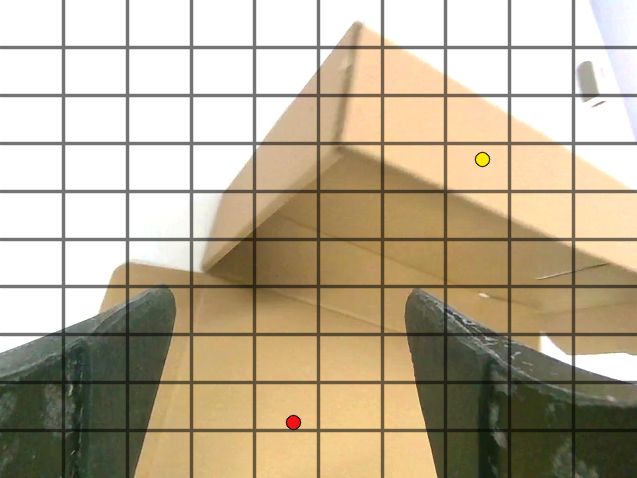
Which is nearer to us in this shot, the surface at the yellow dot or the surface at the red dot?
the surface at the yellow dot

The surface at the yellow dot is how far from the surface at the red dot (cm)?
21.4 cm

